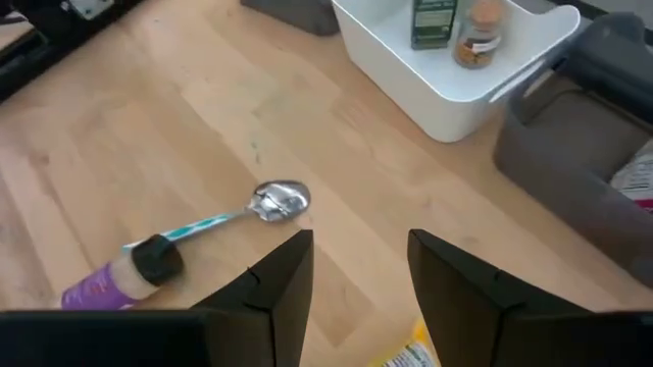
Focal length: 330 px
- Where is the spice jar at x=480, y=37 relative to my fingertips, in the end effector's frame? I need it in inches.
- Move 5.3 in to the right, 3.1 in up and 9.8 in forward.
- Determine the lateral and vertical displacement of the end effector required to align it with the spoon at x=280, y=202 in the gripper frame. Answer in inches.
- Aligning the claw with the spoon at x=280, y=202 in the end effector's frame takes 2.3 in to the left and 2.9 in down.
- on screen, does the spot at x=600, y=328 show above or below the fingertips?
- In the image, the spot at x=600, y=328 is below the fingertips.
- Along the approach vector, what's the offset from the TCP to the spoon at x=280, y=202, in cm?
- 20.5 cm in the pointing direction.
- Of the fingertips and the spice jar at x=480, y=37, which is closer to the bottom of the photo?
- The fingertips are closer to the bottom edge than the spice jar at x=480, y=37.
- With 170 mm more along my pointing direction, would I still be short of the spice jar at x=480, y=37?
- Yes
